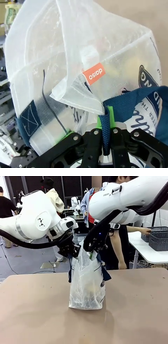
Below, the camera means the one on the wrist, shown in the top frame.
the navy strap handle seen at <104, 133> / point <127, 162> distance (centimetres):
3.9
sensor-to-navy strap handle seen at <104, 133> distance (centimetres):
10.3
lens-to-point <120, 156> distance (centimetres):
7.3
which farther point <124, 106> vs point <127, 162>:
point <124, 106>
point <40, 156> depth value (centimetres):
7.9
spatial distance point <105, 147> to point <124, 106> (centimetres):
6.2
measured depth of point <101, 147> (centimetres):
9.0
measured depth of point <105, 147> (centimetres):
9.6
